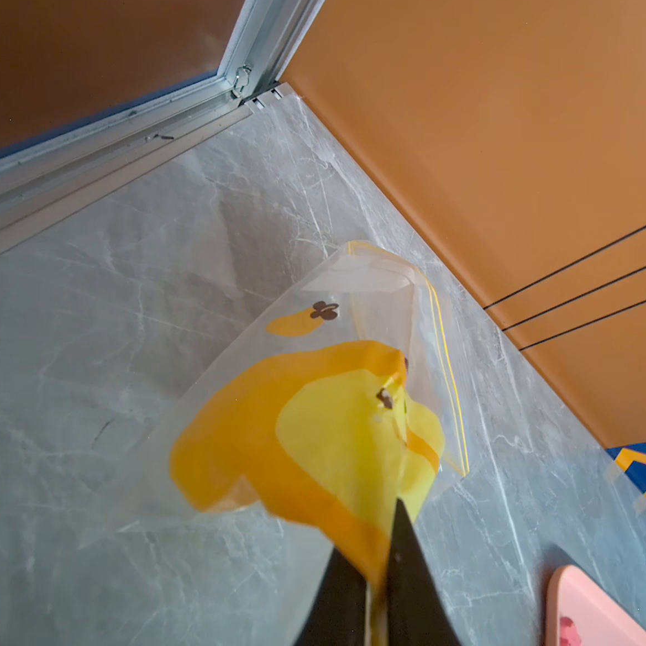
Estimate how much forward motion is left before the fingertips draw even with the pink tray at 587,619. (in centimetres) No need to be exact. ~11 centimeters
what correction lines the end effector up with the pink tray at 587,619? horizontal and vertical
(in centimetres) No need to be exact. right 18 centimeters; down 27 centimeters
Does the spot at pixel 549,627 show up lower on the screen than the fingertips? yes
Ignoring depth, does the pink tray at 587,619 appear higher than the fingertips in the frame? no
